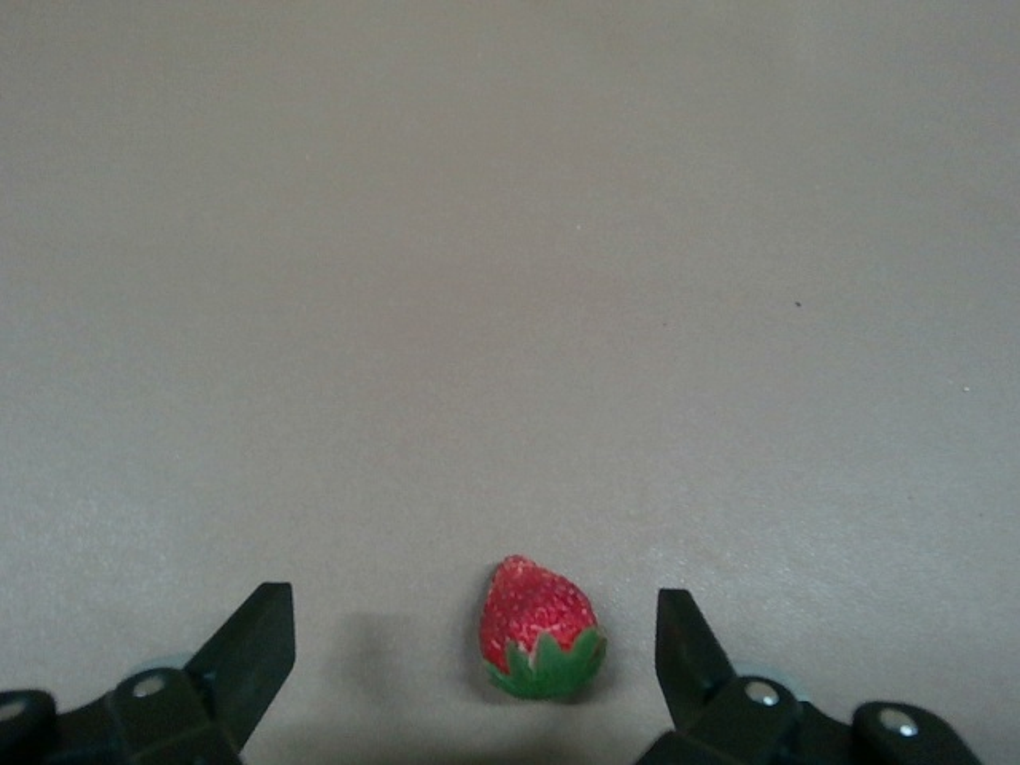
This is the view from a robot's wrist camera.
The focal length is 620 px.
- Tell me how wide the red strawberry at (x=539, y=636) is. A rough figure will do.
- I'd put it at 3 centimetres.
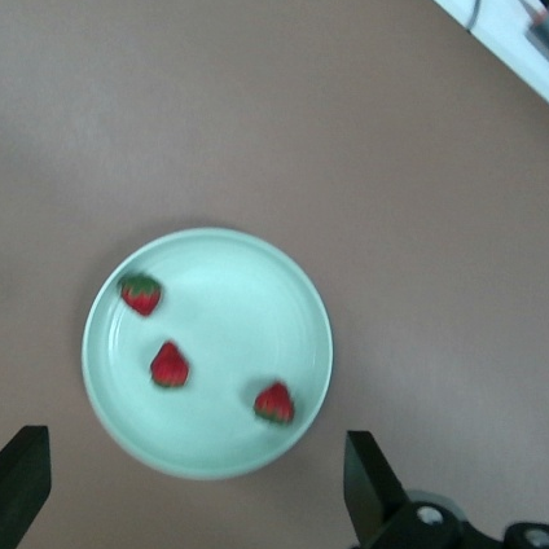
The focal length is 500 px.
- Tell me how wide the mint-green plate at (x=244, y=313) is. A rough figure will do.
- I'd put it at 20 centimetres.
